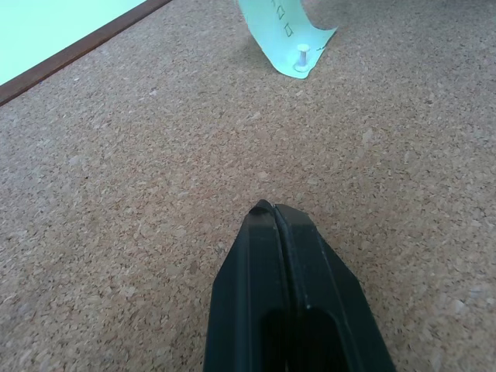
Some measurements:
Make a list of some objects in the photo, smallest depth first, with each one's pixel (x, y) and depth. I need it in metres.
white push pin: [301, 65]; 0.159 m
light green paper: [277, 26]; 0.160 m

